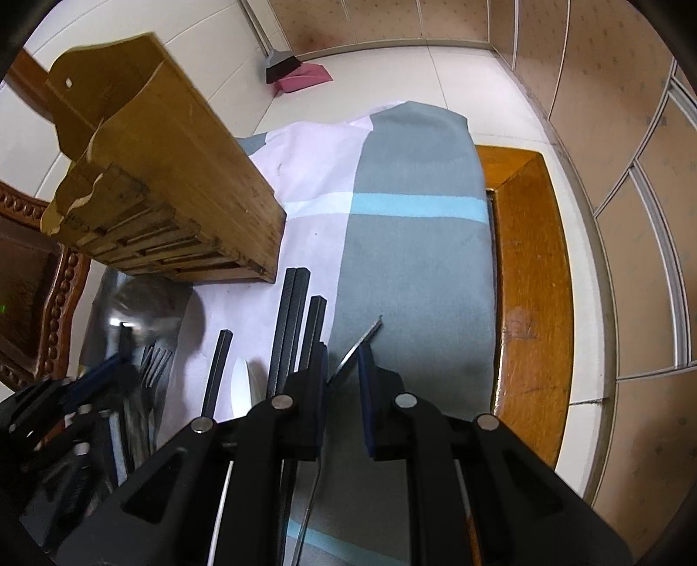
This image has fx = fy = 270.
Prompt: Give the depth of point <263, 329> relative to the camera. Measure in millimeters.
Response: 163 mm

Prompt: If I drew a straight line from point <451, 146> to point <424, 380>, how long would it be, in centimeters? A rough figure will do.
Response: 15 cm

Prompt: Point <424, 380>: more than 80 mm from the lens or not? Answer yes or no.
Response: yes

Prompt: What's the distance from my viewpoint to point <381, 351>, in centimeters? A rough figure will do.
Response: 13 cm

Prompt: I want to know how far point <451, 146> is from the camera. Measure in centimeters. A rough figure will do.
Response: 15 cm

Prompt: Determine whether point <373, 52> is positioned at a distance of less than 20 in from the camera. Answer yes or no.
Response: no

